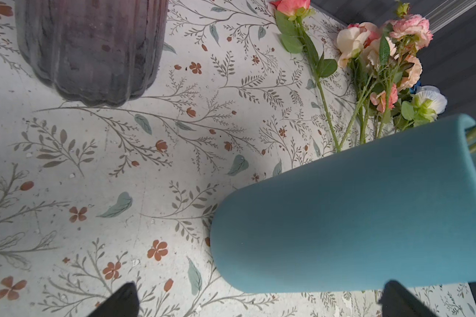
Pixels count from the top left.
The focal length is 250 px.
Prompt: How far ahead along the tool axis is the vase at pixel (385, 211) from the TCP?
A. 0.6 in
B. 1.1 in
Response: B

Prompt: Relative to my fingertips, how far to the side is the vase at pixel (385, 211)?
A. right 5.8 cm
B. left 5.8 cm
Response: A

